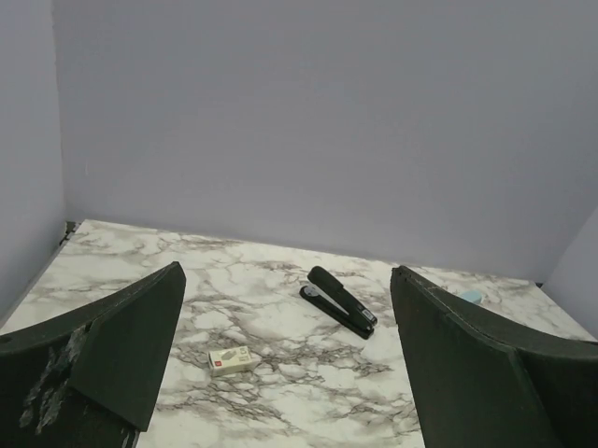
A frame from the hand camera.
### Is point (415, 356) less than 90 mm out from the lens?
No

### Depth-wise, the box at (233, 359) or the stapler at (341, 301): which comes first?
The box

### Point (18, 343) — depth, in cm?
7.1 cm

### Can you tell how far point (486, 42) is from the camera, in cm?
67.5 cm

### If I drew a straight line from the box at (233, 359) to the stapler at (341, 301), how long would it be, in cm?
21.5 cm

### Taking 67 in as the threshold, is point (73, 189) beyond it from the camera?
No

